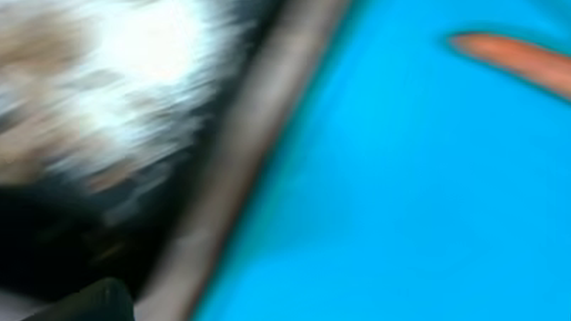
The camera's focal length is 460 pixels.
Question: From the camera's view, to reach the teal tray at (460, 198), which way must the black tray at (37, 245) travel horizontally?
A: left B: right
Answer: B

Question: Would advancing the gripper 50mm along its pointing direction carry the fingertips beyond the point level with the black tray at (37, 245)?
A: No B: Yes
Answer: A

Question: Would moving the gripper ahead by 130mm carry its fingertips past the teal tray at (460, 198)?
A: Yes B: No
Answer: B

